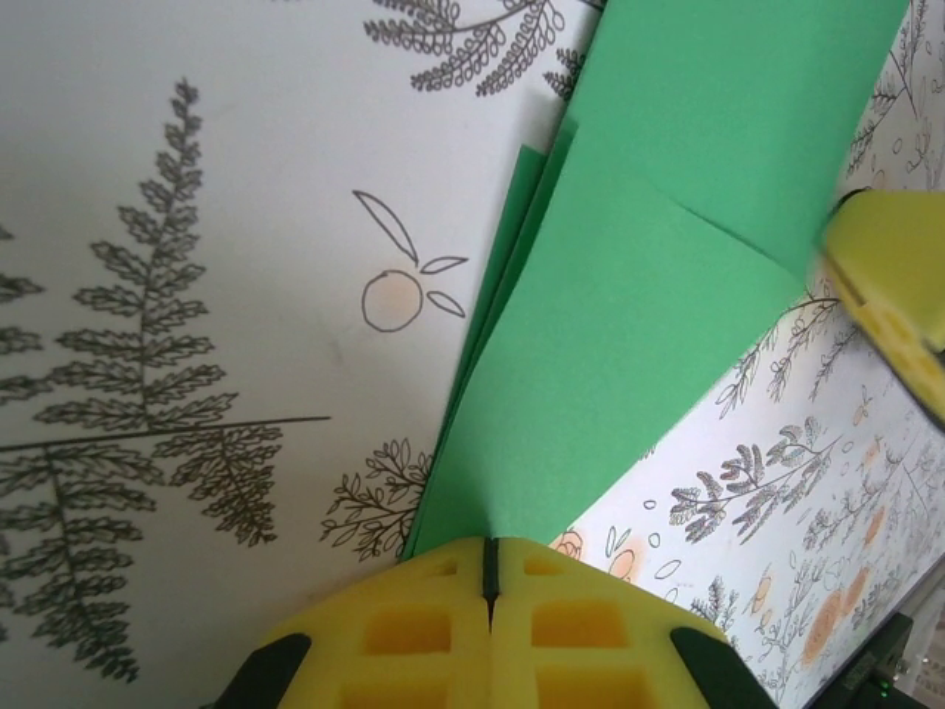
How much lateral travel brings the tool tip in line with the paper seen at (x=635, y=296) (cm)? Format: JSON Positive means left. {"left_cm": -2.6}
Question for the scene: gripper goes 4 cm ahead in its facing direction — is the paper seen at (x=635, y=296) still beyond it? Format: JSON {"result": false}
